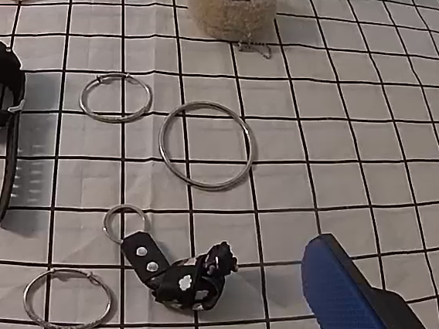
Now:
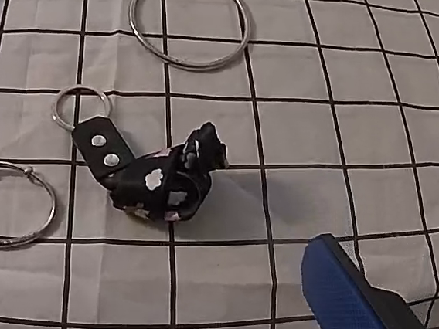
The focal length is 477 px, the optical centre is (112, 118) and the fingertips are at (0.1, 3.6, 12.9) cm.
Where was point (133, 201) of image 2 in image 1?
[170, 298]
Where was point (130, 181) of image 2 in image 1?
[167, 284]
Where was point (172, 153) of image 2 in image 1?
[197, 261]
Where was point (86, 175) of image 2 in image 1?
[133, 277]
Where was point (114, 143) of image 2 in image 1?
[153, 253]
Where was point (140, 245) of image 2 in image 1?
[174, 327]
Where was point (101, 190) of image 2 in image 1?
[145, 289]
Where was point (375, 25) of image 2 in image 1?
[354, 137]
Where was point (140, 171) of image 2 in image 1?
[175, 276]
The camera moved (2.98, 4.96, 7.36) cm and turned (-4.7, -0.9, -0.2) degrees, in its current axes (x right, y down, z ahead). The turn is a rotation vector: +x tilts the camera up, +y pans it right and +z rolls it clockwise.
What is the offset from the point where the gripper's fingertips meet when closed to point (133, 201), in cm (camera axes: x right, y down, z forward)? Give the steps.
In image 1: (170, 298)
Lens distortion: too large to triangulate
Depth by eye ≈ 20.5 cm
Right of the camera = (x − centre x) × depth ÷ focal length = (133 − 112) × 20.5 ÷ 477 = 0.9 cm
Down from the camera = (y − centre y) × depth ÷ focal length = (201 − 118) × 20.5 ÷ 477 = 3.6 cm
Offset = (right, down, depth) − fingertips = (0.9, 3.6, 20.5) − (0.1, 3.6, 12.9) = (0.8, 0.0, 7.6) cm
Between the fingers? no
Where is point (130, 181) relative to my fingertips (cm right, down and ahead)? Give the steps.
In image 1: (167, 284)
Lens distortion: too large to triangulate
Depth by eye ≈ 20.5 cm
Right of the camera = (x − centre x) × depth ÷ focal length = (130 − 112) × 20.5 ÷ 477 = 0.8 cm
Down from the camera = (y − centre y) × depth ÷ focal length = (181 − 118) × 20.5 ÷ 477 = 2.7 cm
Offset = (right, down, depth) − fingertips = (0.8, 2.7, 20.5) − (0.1, 3.6, 12.9) = (0.7, -0.9, 7.6) cm
Between the fingers? no
